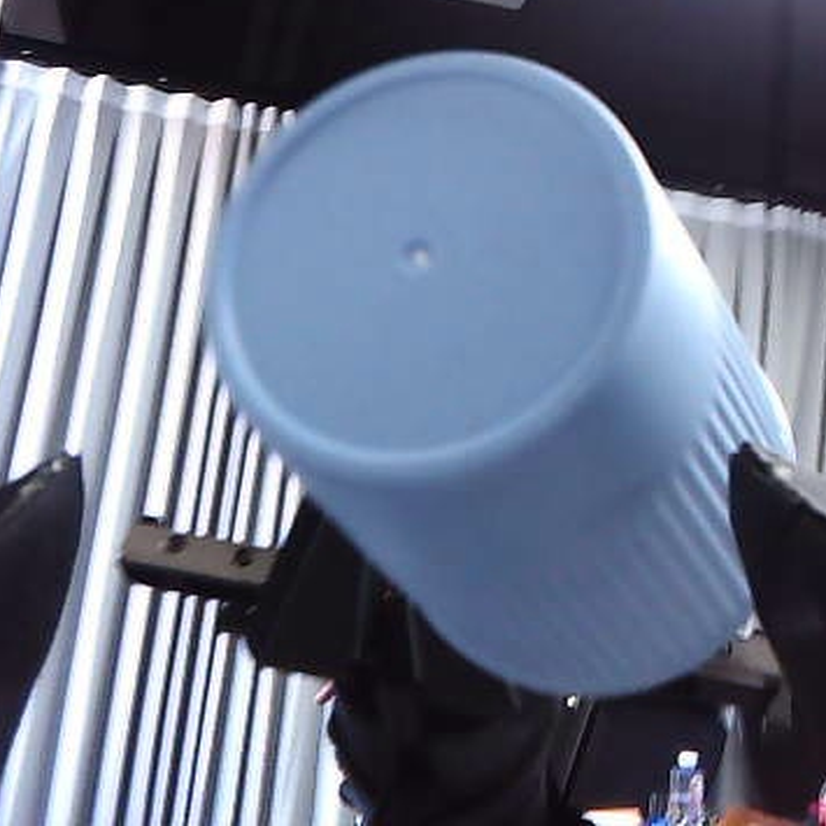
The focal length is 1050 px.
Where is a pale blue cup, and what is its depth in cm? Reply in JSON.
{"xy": [475, 331], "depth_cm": 14.9}
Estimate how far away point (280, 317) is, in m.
0.160
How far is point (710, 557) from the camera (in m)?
0.161
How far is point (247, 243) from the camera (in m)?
0.168
